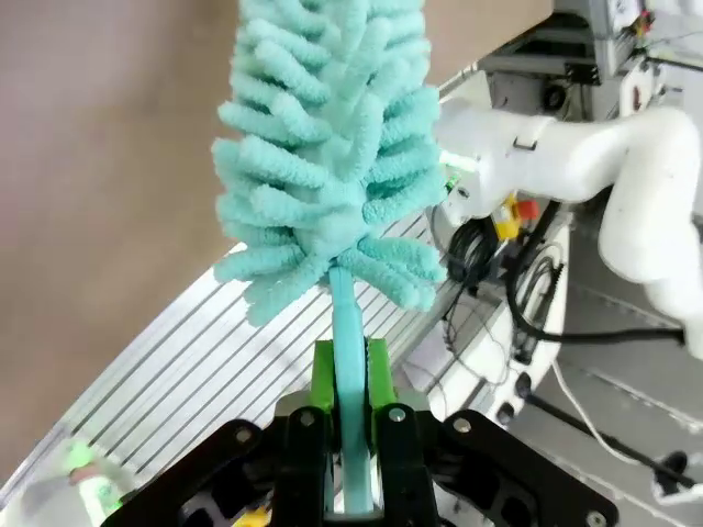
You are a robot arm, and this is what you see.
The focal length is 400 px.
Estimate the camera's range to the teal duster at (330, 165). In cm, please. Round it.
13cm

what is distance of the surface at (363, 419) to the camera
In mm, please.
118mm

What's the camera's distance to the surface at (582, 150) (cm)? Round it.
44cm

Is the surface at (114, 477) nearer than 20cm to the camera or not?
no

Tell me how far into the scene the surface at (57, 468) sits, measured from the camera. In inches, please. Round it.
14in

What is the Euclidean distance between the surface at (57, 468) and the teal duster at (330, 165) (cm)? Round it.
50cm

